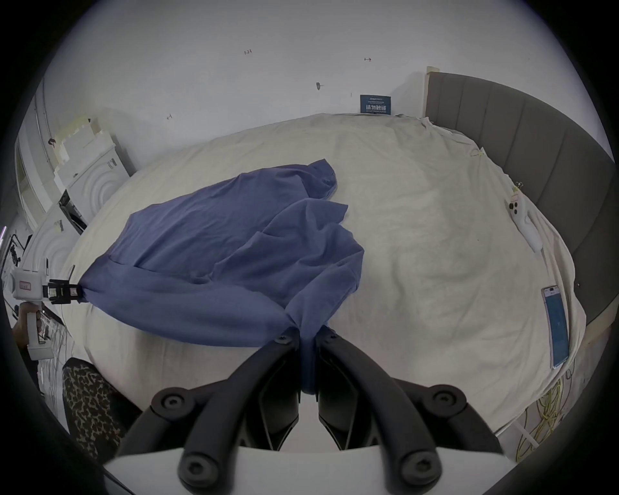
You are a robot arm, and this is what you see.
1. How far is the point at 462,243 from me, looking through this camera? Report lengths in metres.
0.222m
2. Okay, the point at 403,340 versus the point at 270,234: which one's closer to the camera?
the point at 403,340
3. What distance separates the point at 230,366 from the camera? Report lengths in metres.
0.174m
4. Between the point at 213,244 and the point at 250,122, how far is it? Report lengths in metres.
0.964m
5. Which object lies further away from the lens, the point at 213,244 or the point at 250,122?
the point at 250,122
6. How far away does the point at 443,226 sit from the point where this was shot? Report lengths in metres.
0.247m
7. So how far is the point at 443,226 from the point at 230,366? Report lengths in metres.
0.365m
